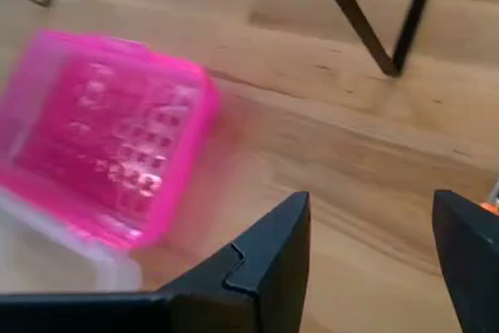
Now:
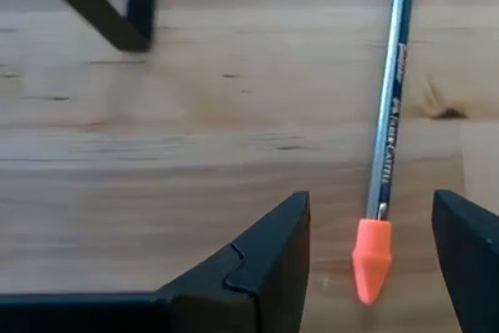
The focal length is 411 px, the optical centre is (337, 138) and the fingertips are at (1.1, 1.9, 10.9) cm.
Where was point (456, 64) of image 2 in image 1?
out of view
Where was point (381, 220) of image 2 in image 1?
[494, 208]
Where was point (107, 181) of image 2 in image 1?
[360, 140]
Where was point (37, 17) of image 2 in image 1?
[351, 47]
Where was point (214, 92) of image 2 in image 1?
[427, 109]
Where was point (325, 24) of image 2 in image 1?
out of view
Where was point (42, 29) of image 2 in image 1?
[352, 54]
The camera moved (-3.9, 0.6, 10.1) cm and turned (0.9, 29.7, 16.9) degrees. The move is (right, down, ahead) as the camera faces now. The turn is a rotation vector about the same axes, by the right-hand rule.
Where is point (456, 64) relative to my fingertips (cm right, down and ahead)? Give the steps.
Same point in image 1: out of view, so can't triangulate
Depth by eye ≈ 14.9 cm
Right of the camera = (x − centre x) × depth ÷ focal length = (456 − 337) × 14.9 ÷ 411 = 4.3 cm
Down from the camera = (y − centre y) × depth ÷ focal length = (64 − 138) × 14.9 ÷ 411 = -2.7 cm
Offset = (right, down, depth) − fingertips = (4.3, -2.7, 14.9) − (1.1, 1.9, 10.9) = (3.2, -4.6, 4.0) cm
Is that point where the fingertips would close? no
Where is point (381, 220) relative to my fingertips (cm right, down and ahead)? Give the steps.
Same point in image 1: (494, 208)
Lens distortion: small
Without the rotation = (494, 208) rotated by (-0.9, -29.7, -16.9) degrees = (290, 195)
Disparity in x = 290 − 381 = -91 px
Pixels from centre = 290 − 337 = -47 px
Depth = (focal length × move right − pixels from centre × move ahead) ÷ disparity = (411 × (-3.9) − (-47) × 10.1) ÷ (-91) = (-1602.9 − (-474.7)) ÷ (-91) = -1128.2 ÷ (-91) = 12.4 cm
Right of the camera = (x − centre x) × depth ÷ focal length = (381 − 337) × 12.4 ÷ 411 = 1.3 cm
Down from the camera = (y − centre y) × depth ÷ focal length = (220 − 138) × 12.4 ÷ 411 = 2.5 cm
Offset = (right, down, depth) − fingertips = (1.3, 2.5, 12.4) − (1.1, 1.9, 10.9) = (0.2, 0.6, 1.5) cm
Is that point where the fingertips would close? maybe
